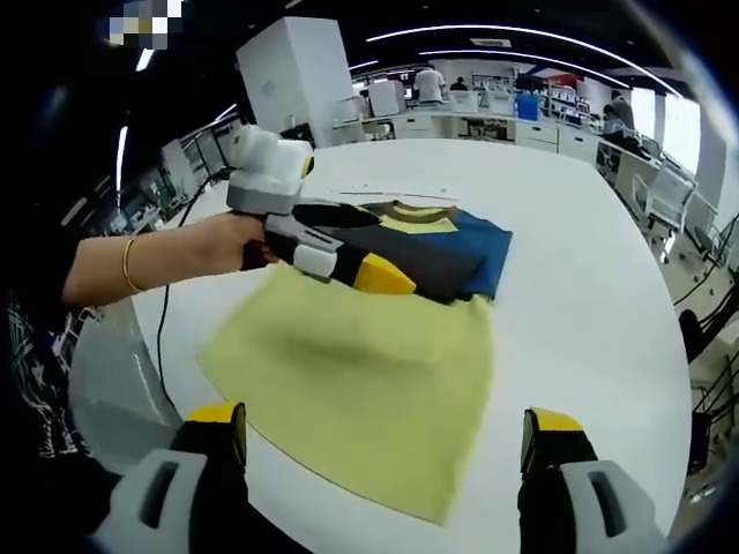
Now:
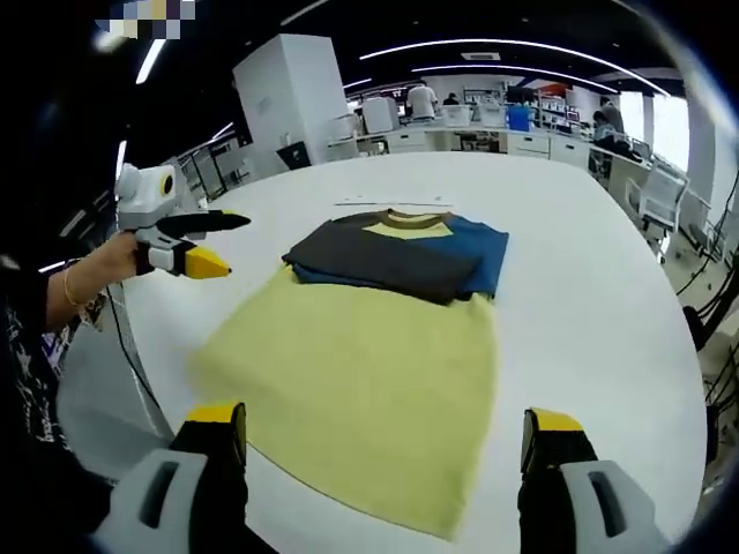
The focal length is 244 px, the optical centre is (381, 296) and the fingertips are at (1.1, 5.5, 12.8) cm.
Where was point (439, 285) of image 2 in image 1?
[441, 284]
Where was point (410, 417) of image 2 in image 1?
[408, 411]
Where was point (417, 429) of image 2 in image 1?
[414, 423]
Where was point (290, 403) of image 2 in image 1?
[294, 394]
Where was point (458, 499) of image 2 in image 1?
[449, 488]
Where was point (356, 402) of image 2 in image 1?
[357, 395]
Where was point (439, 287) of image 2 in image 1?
[441, 287]
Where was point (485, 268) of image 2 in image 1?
[487, 268]
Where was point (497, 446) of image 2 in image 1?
[492, 442]
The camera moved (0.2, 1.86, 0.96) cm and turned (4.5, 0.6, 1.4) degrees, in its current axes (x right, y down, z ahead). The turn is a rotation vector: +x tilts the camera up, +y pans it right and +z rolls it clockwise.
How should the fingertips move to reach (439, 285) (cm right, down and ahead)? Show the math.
Match in image 1: (441, 284)
Lens distortion: small
Without the rotation = (441, 284) rotated by (-4.5, -0.6, -1.4) degrees = (438, 302)
Parallax in y = 302 - 285 = 17 px
Pixels from centre = 302 - 296 = 6 px
Depth = (focal length * move down - pixels from centre * move ahead) / parallax = (244 * 1.86 - 6 * 0.96) / 17 = (453.84 - 5.76) / 17 = 448.08 / 17 = 26.4 cm
Right of the camera = (x - centre x) * depth / focal length = (439 - 381) * 26.4 / 244 = 6.3 cm
Down from the camera = (y - centre y) * depth / focal length = (285 - 296) * 26.4 / 244 = -1.2 cm
Offset = (right, down, depth) - fingertips = (6.3, -1.2, 26.4) - (1.1, 5.5, 12.8) = (5.2, -6.7, 13.6) cm
Between the fingers? no
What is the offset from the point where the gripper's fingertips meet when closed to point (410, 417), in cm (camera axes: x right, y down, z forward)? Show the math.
Match in image 1: (408, 411)
Lens distortion: small
Without the rotation = (408, 411) rotated by (-4.5, -0.6, -1.4) degrees = (410, 435)
Parallax in y = 435 - 417 = 18 px
Pixels from centre = 435 - 296 = 139 px
Depth = (focal length * move down - pixels from centre * move ahead) / parallax = (244 * 1.86 - 139 * 0.96) / 18 = (453.84 - 133.44) / 18 = 320.4 / 18 = 17.8 cm
Right of the camera: about 2.4 cm
Down from the camera: about 9.7 cm
Offset = (right, down, depth) - fingertips = (2.4, 9.7, 17.8) - (1.1, 5.5, 12.8) = (1.3, 4.2, 5.0) cm
Between the fingers? no
